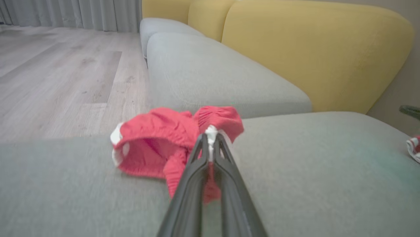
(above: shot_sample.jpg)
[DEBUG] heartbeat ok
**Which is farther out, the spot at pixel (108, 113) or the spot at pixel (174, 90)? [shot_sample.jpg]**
The spot at pixel (108, 113).

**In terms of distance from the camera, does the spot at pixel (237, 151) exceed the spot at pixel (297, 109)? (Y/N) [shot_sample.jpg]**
N.

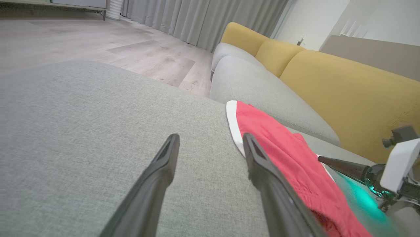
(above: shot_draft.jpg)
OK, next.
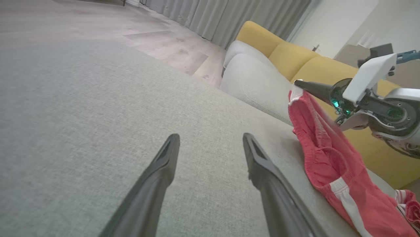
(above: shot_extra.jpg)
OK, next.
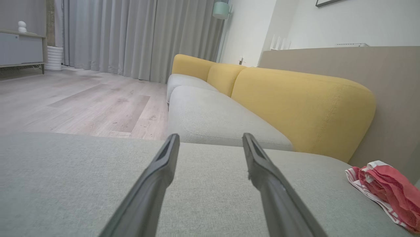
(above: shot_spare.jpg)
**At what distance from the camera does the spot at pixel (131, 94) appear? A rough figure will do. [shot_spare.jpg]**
Roughly 2103 millimeters.

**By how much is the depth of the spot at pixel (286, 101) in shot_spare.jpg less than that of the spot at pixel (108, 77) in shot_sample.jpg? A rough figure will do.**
297 millimeters.

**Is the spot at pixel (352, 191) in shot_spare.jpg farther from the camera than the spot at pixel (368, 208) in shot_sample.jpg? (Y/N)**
Y.

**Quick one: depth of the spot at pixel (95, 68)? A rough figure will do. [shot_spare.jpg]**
Roughly 3092 millimeters.

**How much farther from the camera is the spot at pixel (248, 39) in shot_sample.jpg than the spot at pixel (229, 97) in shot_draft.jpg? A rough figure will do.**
396 millimeters.

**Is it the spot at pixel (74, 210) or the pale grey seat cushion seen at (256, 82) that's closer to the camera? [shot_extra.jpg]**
The spot at pixel (74, 210).

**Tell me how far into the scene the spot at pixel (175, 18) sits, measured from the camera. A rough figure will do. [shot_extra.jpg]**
Roughly 3209 millimeters.

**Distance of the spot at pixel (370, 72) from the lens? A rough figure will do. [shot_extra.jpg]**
Roughly 189 millimeters.

